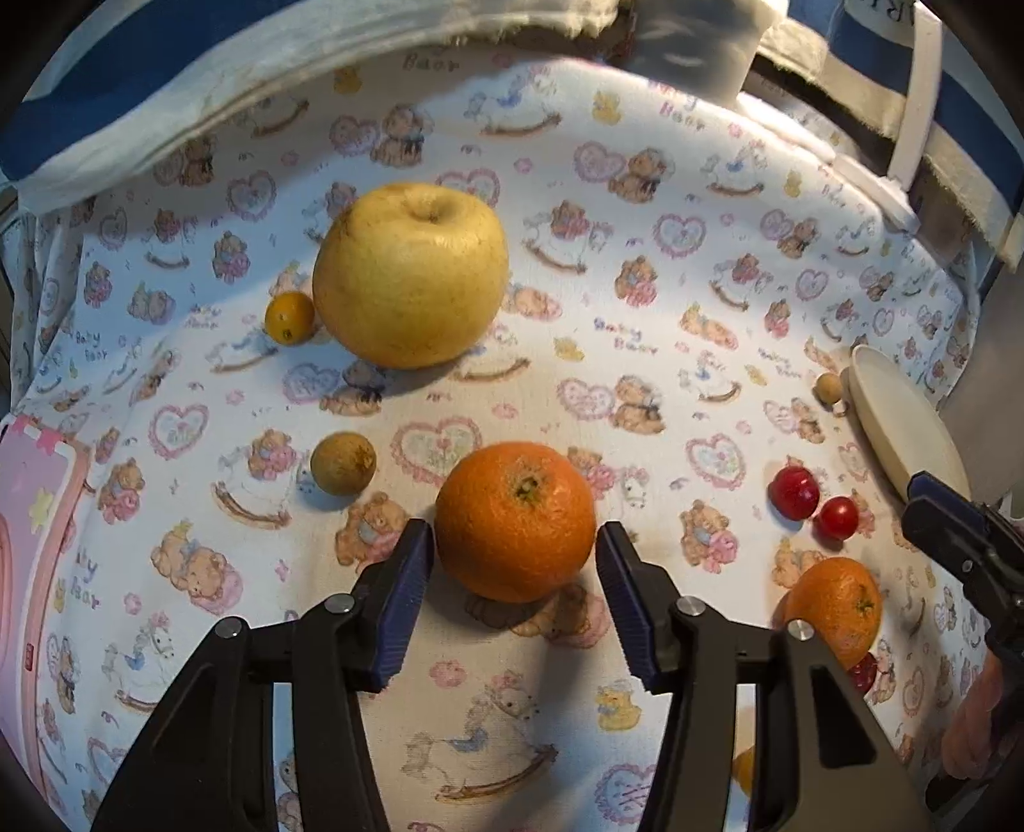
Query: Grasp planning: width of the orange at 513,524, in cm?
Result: 5 cm
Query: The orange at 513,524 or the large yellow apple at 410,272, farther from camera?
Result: the large yellow apple
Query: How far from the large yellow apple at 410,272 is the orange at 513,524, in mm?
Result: 95 mm
